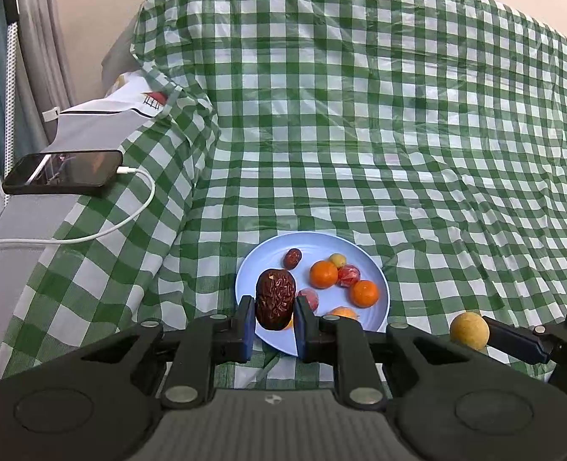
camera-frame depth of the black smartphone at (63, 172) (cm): 29.8
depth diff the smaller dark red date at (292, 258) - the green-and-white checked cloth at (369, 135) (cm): -22.3
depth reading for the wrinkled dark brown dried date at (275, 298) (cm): 14.1
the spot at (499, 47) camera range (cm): 55.8
